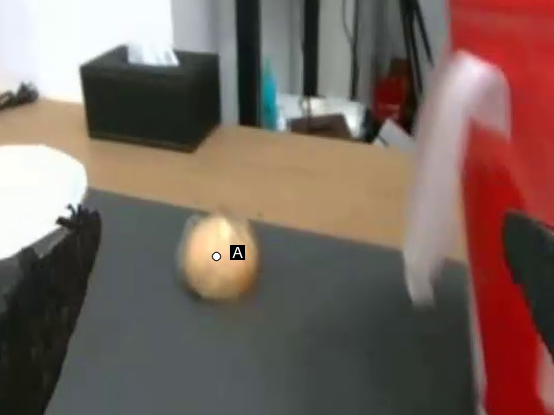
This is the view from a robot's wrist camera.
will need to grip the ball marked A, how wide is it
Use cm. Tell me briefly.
8.4 centimeters
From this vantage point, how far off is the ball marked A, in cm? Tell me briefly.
Around 51.2 centimeters.
